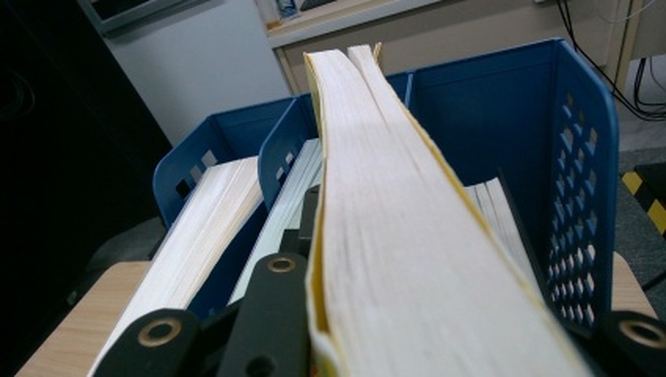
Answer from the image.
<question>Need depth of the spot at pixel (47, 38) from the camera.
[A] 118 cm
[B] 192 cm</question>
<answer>[A]</answer>
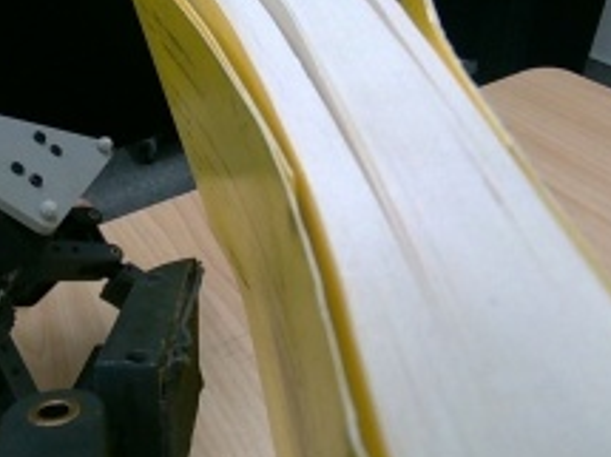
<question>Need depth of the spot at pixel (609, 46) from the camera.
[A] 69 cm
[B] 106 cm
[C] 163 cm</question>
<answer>[C]</answer>
